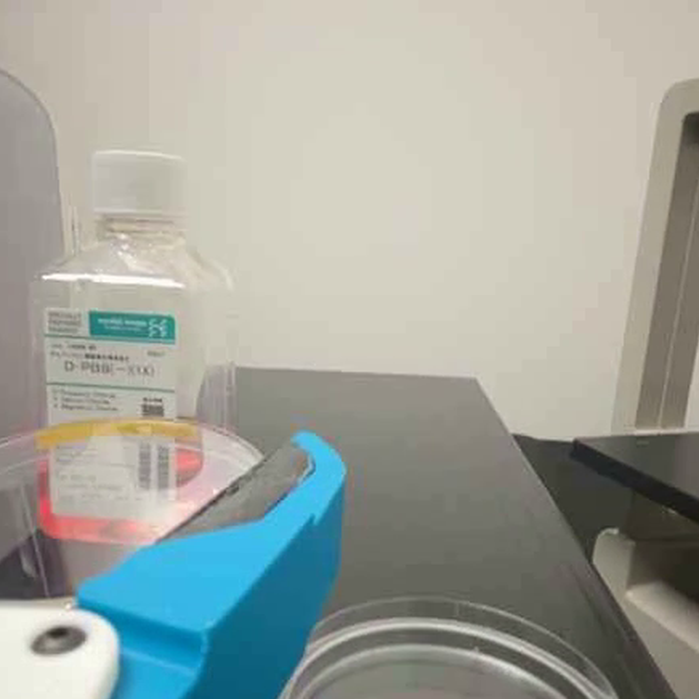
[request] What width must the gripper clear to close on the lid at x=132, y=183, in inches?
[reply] ~1.0 inches
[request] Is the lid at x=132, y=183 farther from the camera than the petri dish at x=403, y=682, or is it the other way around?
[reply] the lid
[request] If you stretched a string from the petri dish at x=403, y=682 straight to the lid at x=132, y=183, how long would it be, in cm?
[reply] ~21.2 centimetres
